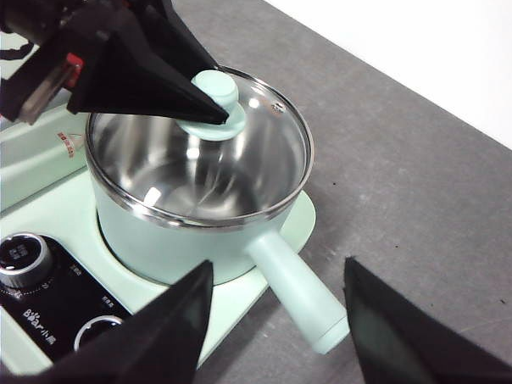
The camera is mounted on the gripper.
how far left-right is the dial at <21, 260> relative to the hand -> 17.0 cm left, more or less.
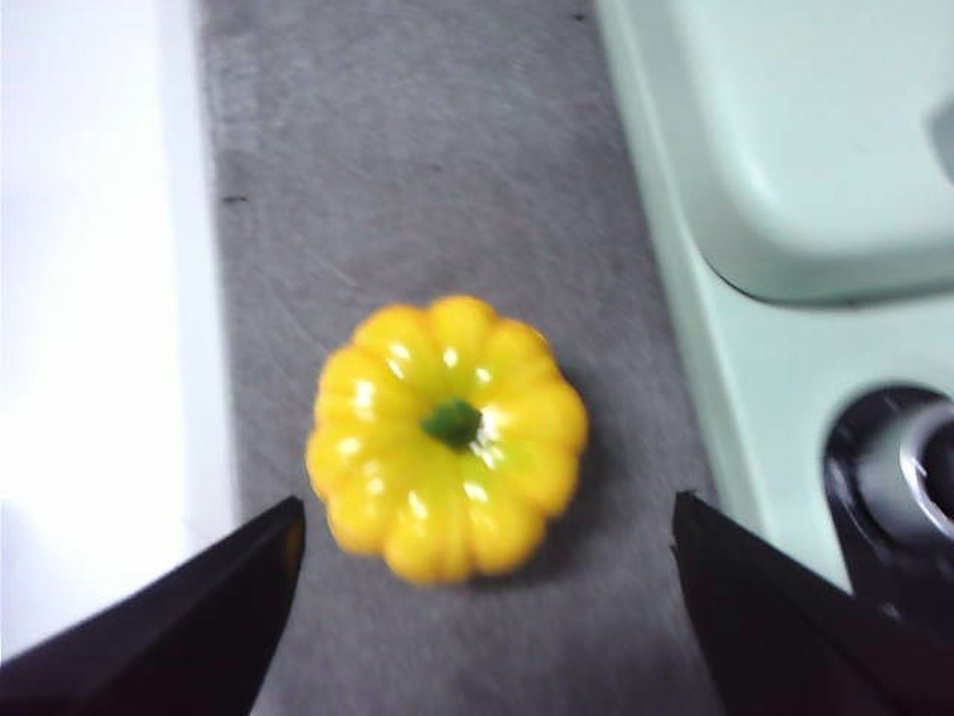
how far left-right is the pumpkin relative to the hand -> 1.1 cm left, more or less.
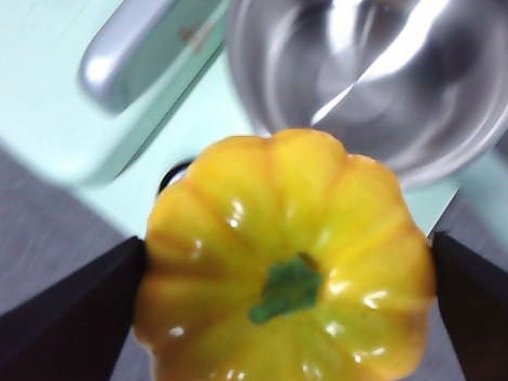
how far left-right is the pumpkin relative to the hand -> 0.1 cm left, more or less.
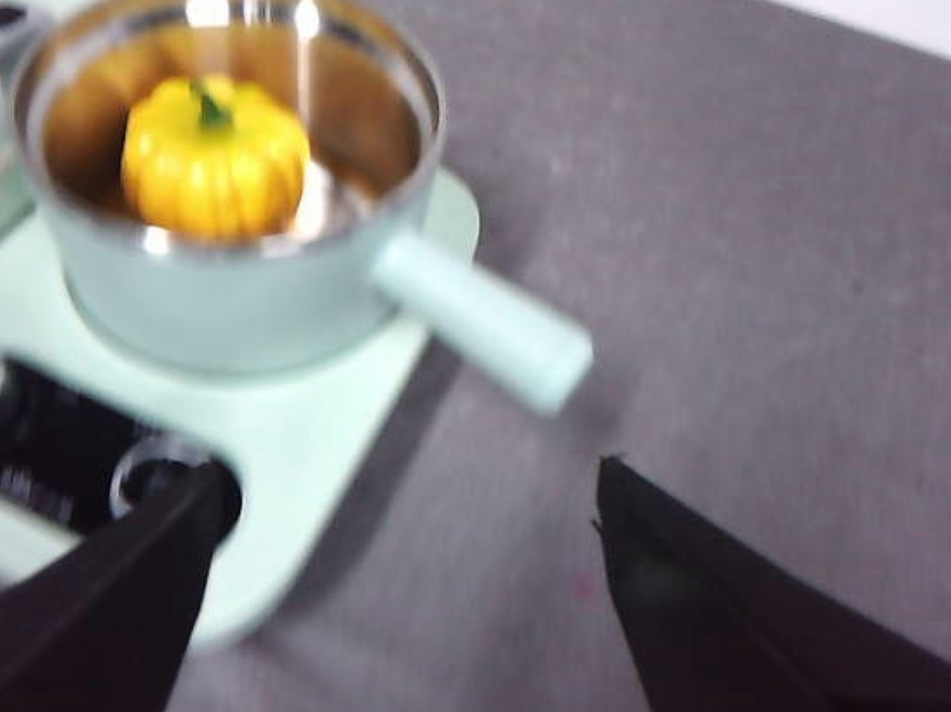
how far left-right is the pumpkin relative to the hand -> 8.0 cm left, more or less.
